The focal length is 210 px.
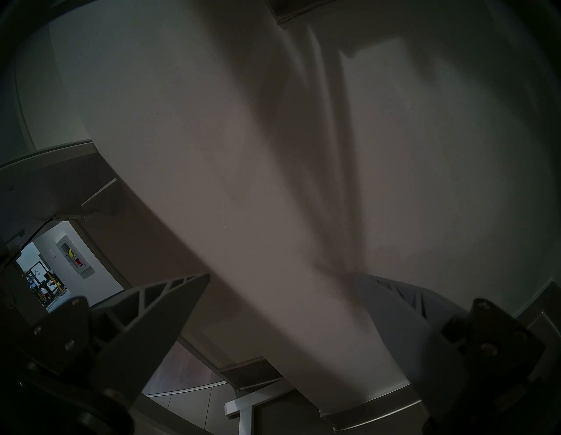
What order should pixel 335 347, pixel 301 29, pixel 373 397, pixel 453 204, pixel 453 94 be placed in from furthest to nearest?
pixel 373 397 > pixel 335 347 > pixel 453 204 > pixel 453 94 > pixel 301 29

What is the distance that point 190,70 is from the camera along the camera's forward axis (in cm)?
22.6

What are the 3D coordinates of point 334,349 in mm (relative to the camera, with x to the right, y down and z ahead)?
(115, 272, 420)

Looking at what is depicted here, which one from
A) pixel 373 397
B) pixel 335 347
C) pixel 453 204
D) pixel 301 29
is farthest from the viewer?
pixel 373 397

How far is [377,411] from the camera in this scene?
55.0cm

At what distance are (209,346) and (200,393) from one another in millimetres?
449

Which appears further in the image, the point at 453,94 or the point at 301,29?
the point at 453,94

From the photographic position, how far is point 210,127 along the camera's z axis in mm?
253

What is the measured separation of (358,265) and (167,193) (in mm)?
308

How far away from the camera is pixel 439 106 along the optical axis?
0.247m

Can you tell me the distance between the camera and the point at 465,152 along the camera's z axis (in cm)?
27.1

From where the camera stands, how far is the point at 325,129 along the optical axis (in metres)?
0.258

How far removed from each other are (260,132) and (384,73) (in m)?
0.169

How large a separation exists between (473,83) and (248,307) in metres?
0.495

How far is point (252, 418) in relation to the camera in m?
0.740

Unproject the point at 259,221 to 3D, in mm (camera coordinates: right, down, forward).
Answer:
(-29, 5, 303)

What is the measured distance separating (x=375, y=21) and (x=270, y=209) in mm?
273

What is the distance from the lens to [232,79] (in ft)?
0.764

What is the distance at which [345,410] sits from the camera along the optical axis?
53.8 cm

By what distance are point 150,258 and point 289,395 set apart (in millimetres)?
765

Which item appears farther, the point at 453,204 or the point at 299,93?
the point at 453,204

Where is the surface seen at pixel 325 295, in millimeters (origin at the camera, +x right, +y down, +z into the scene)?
(78, 132, 360)

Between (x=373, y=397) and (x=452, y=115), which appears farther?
(x=373, y=397)
